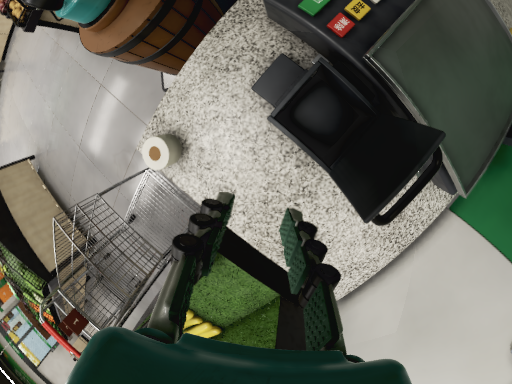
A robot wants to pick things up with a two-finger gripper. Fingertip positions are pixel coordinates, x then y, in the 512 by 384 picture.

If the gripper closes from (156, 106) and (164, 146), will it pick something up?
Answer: No

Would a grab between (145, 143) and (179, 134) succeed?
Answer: Yes

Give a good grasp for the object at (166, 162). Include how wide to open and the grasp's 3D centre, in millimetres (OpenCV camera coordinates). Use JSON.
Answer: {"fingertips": [[158, 130], [170, 171]], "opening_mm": 84, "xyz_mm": [-179, -80, 370]}

